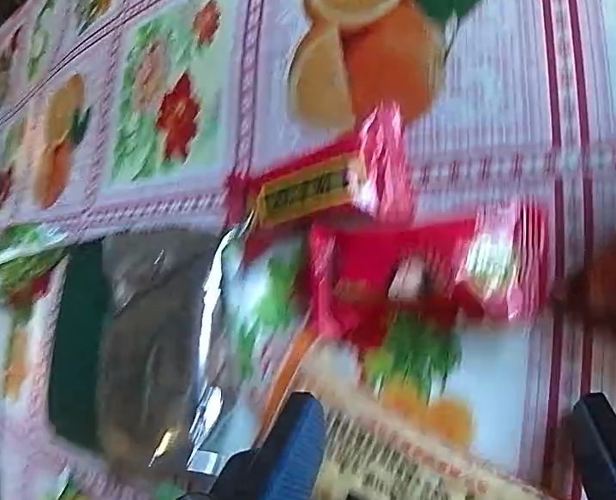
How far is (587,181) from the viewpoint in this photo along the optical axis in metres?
0.121

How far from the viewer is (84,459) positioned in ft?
0.664

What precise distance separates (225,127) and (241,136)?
0.036ft

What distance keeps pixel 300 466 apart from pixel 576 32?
134 mm

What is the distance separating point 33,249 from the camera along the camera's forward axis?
249 mm

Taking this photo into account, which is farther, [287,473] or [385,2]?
[385,2]

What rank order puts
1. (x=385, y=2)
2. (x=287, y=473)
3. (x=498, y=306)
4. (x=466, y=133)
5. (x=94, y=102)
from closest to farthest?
(x=287, y=473), (x=498, y=306), (x=466, y=133), (x=385, y=2), (x=94, y=102)

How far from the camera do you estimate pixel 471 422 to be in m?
0.124

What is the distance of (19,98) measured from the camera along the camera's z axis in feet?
1.386

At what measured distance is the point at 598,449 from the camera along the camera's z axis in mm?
81

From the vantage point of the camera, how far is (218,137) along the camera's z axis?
0.215 metres

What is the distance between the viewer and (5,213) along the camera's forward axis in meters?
0.364

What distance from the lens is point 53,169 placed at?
32.2 centimetres

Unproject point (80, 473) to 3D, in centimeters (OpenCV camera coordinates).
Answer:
(-10.5, 9.3, 20.2)

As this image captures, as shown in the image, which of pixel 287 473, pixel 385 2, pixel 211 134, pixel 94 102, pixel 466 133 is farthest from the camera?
pixel 94 102

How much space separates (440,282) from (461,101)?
0.188 feet

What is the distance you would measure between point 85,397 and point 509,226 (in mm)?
178

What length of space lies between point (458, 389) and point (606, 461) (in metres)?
0.053

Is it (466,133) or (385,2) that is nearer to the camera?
(466,133)

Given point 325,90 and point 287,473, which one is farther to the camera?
point 325,90

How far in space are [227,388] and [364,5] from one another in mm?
137

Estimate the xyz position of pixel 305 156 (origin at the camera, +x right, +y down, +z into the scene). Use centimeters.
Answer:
(-0.1, -2.9, 16.1)

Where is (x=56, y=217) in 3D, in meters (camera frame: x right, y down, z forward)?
(-0.154, -0.020, 0.294)
